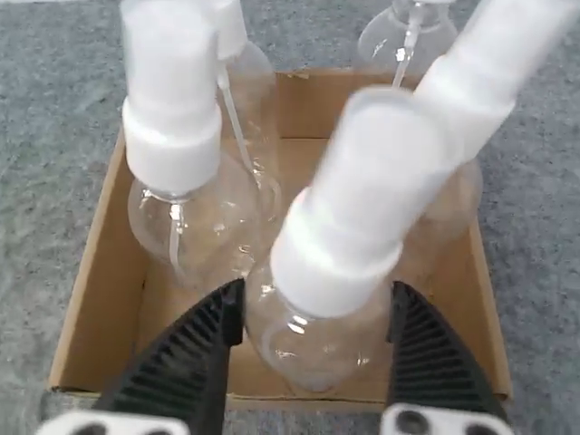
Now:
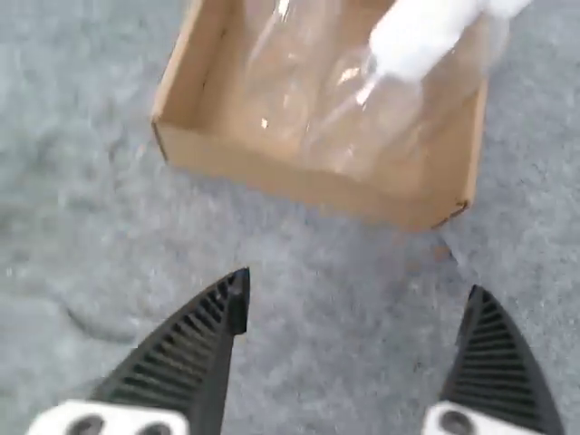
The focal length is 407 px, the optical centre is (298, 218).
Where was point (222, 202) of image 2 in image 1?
hidden
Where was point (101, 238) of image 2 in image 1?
out of view
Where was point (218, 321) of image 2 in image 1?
on the gripper
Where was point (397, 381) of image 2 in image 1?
out of view
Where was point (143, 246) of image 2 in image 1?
out of view
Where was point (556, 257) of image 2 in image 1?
out of view
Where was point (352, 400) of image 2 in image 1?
out of view
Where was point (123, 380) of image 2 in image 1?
on the gripper
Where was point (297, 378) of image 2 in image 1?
out of view
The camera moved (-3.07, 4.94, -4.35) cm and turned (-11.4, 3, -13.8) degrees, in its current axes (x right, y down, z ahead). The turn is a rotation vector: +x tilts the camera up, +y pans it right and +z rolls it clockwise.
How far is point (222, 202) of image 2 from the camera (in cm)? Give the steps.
Same point in image 1: hidden, so can't triangulate
Depth by eye ≈ 23.3 cm
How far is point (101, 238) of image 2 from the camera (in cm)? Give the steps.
Same point in image 1: out of view, so can't triangulate
Depth by eye ≈ 21.9 cm
